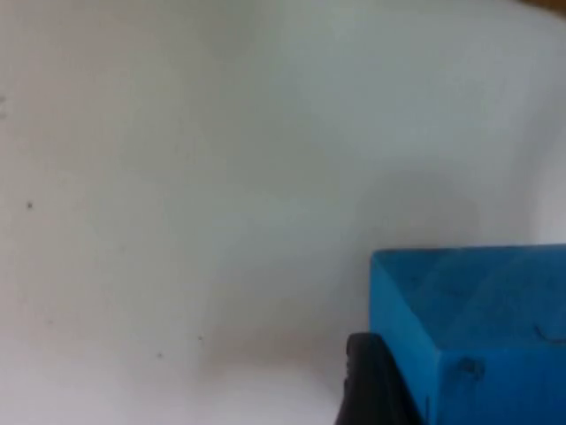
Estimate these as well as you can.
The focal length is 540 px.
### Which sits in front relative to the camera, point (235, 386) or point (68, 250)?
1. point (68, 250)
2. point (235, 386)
1

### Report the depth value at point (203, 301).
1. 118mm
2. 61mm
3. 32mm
1

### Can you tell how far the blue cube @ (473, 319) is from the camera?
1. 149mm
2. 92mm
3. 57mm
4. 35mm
2

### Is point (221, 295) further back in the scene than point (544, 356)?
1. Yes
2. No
1

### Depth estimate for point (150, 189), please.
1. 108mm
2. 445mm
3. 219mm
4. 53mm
1

